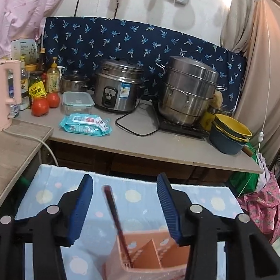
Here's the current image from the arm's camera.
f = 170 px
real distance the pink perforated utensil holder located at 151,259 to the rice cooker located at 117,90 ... 73cm
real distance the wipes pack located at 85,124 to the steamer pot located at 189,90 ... 49cm
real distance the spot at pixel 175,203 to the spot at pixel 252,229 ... 5cm
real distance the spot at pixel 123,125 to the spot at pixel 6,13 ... 85cm
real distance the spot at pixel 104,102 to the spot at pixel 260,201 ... 115cm
